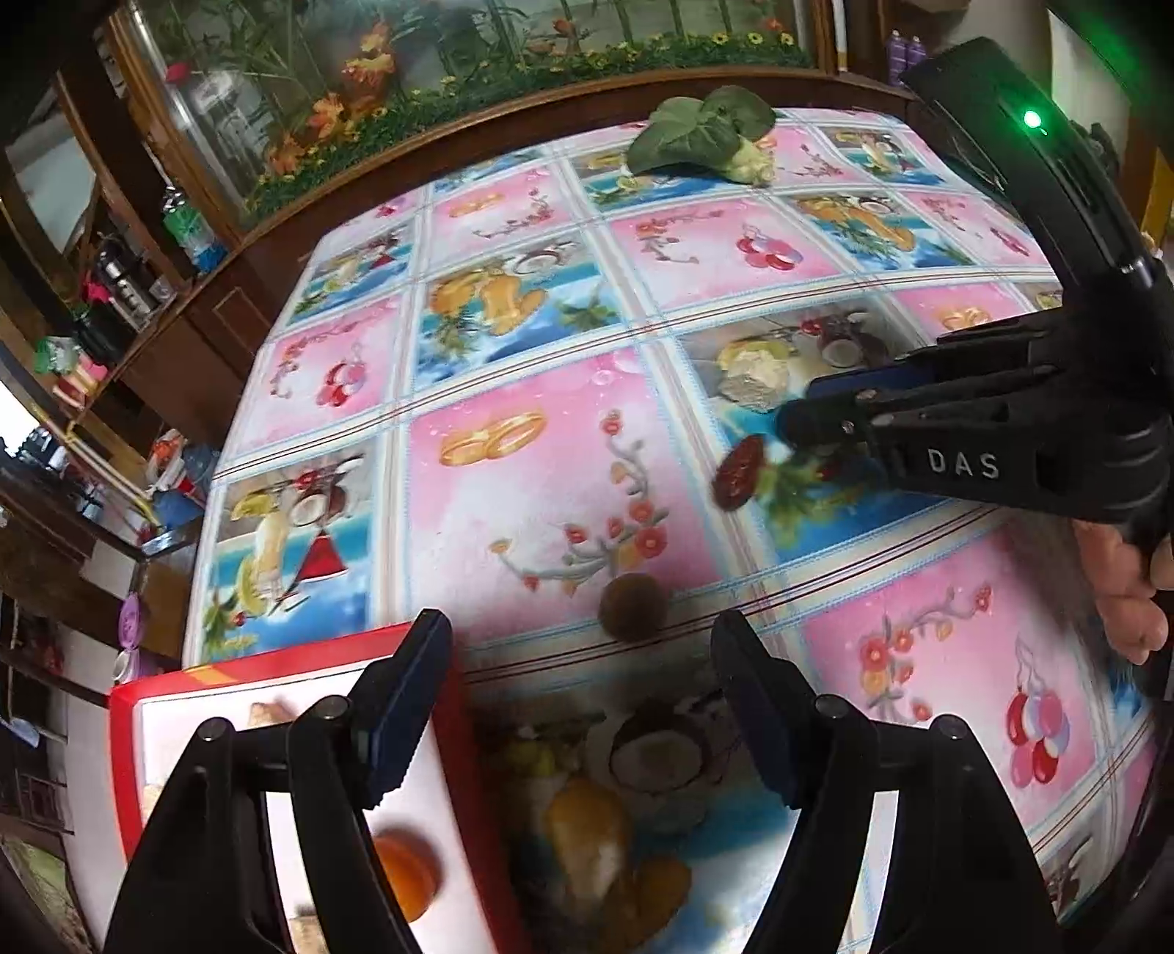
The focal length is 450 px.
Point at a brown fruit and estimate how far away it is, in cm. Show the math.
Pixel: (633, 606)
Edges: (633, 573), (633, 642)
Size in pixels = 642 - 573 = 69 px
Physical size ≈ 2.3 cm
Depth = focal length * physical size / size in pixels = 450 * 2.3 / 69 = 15.0 cm
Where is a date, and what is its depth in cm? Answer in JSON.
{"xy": [739, 474], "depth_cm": 17.6}
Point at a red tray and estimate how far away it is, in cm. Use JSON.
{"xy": [294, 665], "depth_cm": 13.9}
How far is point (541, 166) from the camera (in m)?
0.369
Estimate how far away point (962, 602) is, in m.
0.126
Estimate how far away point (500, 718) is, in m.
0.148
